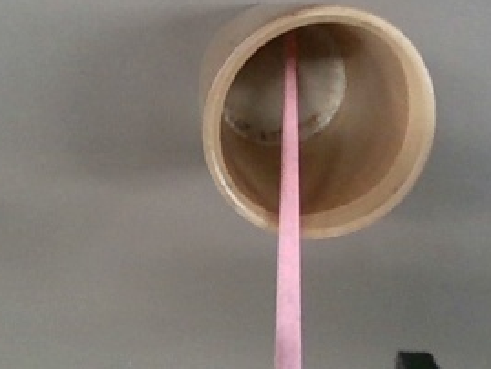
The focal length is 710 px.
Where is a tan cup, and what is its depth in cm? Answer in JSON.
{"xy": [367, 92], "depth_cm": 31.6}
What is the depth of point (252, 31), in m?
0.248
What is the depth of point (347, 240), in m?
0.386
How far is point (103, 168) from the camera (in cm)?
36.9
